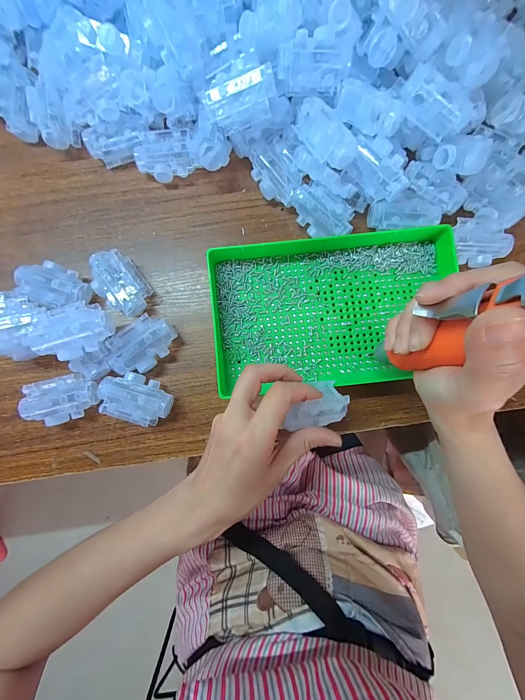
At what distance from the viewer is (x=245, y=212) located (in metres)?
0.320

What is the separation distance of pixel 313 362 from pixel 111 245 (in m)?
0.260

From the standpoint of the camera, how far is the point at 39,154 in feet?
1.049

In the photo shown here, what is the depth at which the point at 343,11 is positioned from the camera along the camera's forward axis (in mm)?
258

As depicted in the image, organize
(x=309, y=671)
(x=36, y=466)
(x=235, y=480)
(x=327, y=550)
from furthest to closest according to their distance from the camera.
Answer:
(x=327, y=550) → (x=36, y=466) → (x=309, y=671) → (x=235, y=480)

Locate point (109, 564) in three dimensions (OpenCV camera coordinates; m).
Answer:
(-0.120, 0.168, 0.219)

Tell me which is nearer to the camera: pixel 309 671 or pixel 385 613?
pixel 309 671

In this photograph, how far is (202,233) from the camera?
317mm

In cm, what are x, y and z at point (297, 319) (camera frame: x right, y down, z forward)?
(3.7, -3.2, 29.6)

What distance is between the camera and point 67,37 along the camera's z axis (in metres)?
0.272

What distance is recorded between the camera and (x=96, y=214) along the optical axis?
31.6cm

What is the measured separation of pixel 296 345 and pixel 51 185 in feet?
1.089

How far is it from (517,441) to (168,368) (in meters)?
1.062

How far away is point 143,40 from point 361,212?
0.278 meters

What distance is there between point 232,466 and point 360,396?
16.5cm

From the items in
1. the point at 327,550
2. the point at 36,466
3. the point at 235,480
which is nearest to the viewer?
the point at 235,480

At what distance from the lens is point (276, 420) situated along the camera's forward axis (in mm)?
199

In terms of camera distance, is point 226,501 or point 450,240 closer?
point 226,501

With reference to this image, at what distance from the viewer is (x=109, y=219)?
316 mm

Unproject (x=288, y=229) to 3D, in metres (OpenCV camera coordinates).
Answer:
(0.029, -0.136, 0.317)

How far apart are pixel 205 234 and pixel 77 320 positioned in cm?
16.0

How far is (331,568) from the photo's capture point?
0.327m
